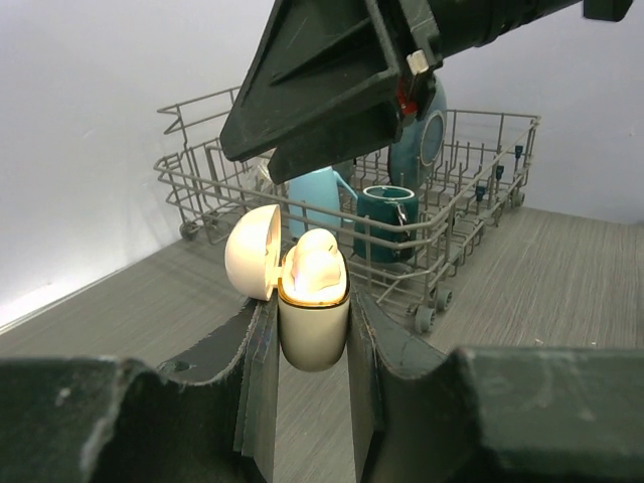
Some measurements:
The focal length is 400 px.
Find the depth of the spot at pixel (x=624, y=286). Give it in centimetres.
51.7 cm
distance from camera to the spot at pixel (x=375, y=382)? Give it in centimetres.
7.2 cm
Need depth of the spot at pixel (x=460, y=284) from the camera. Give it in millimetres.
548 mm
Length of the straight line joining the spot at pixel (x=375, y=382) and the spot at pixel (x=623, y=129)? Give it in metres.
0.769 m
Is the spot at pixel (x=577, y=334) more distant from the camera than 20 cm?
yes
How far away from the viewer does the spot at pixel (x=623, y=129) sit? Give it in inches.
25.0 in
